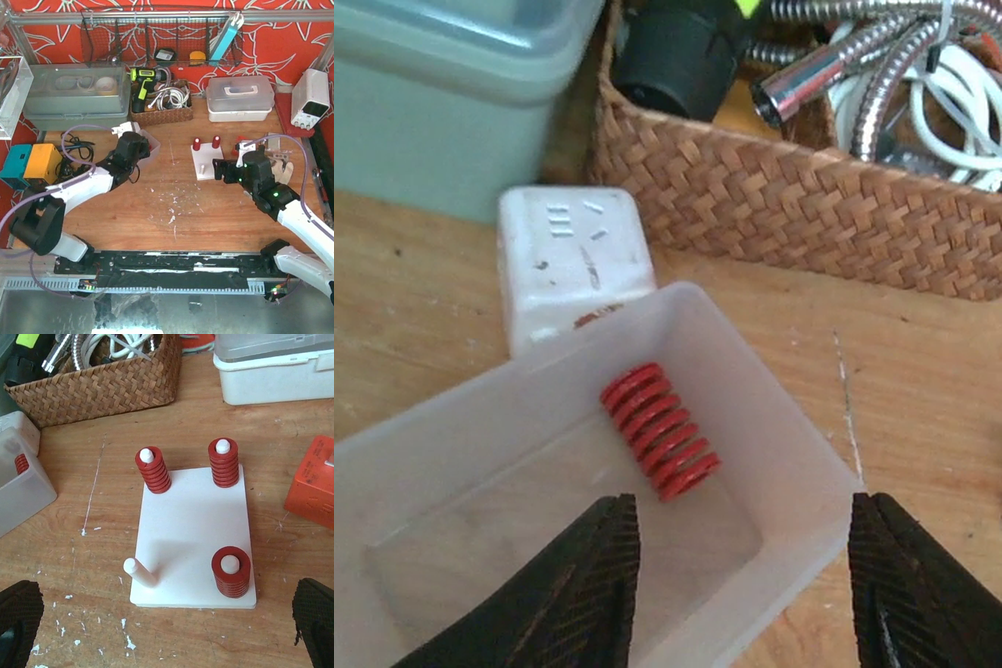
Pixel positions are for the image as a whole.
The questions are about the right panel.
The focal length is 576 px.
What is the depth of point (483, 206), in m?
0.260
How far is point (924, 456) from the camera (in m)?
0.302
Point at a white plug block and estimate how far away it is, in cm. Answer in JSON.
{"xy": [574, 256], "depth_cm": 22.3}
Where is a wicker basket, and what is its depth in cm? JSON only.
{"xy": [846, 199], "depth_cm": 28.3}
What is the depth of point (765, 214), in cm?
28.8
